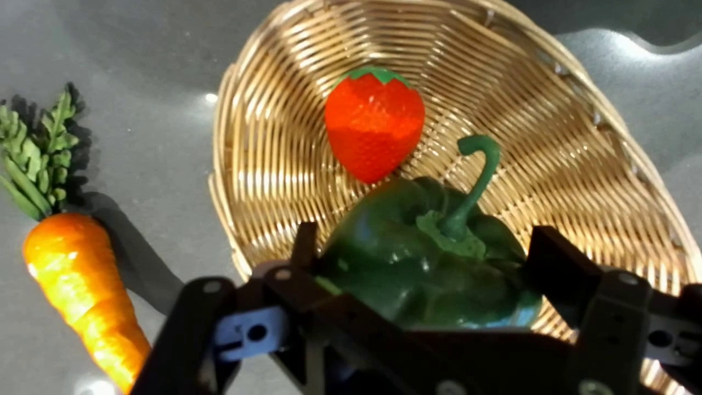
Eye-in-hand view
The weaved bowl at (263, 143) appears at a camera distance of 18.7 cm.
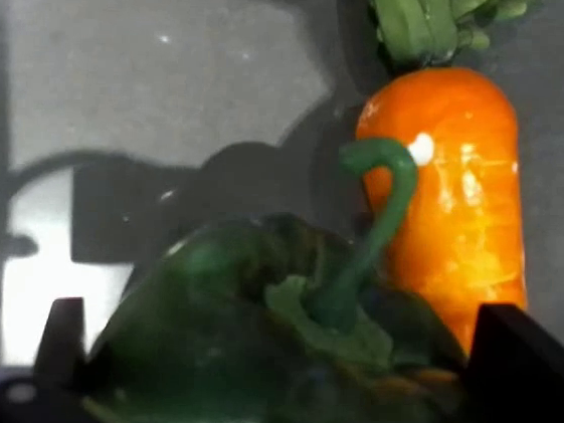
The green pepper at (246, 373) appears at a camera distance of 13.3 cm.
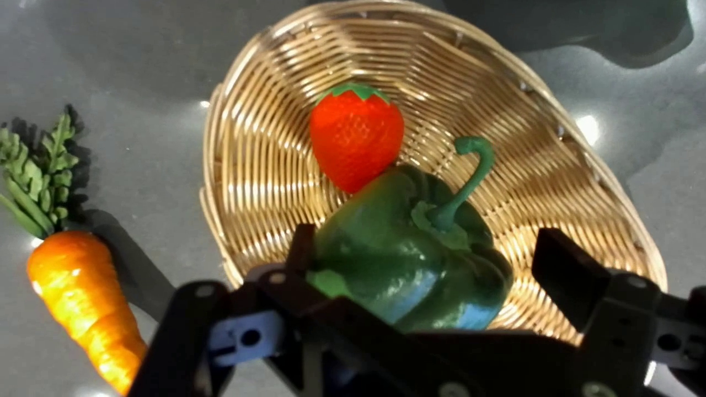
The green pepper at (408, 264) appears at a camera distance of 14.0 cm.
